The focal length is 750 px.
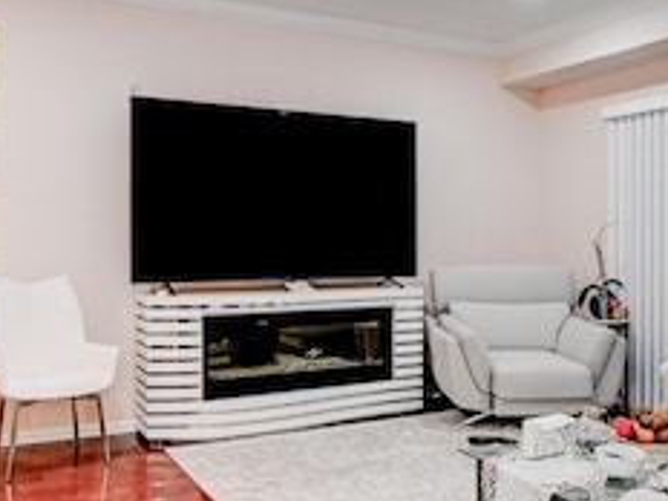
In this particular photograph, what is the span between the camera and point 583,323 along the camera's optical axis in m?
4.79

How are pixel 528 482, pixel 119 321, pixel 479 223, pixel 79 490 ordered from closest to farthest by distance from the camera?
1. pixel 528 482
2. pixel 79 490
3. pixel 119 321
4. pixel 479 223

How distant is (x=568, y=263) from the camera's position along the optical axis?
5.65 meters

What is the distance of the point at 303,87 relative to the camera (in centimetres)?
506

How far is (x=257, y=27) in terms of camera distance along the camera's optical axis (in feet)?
16.2

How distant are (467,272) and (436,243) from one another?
1.36 feet

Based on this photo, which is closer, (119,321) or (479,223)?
(119,321)

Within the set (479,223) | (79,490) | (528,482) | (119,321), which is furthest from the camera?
(479,223)

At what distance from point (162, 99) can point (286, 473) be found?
232 centimetres

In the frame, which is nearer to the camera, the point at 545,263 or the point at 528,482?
the point at 528,482

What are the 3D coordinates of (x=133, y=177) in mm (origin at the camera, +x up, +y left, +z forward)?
(430, 1150, 4461)

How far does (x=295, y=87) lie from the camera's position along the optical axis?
5.03 m

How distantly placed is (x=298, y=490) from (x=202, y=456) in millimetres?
799

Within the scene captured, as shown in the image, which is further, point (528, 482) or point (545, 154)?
point (545, 154)

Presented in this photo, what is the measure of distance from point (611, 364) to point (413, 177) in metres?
1.81

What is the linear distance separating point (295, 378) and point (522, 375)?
138 cm

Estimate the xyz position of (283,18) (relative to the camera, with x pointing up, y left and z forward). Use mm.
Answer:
(1521, 311, 4939)

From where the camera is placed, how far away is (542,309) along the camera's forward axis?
199 inches

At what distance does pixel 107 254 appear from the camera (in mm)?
4555

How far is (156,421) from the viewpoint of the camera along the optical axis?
430 centimetres

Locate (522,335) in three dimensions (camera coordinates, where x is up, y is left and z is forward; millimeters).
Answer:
(-569, -1283, 4980)

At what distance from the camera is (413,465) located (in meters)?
3.84

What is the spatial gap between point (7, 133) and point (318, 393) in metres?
2.33
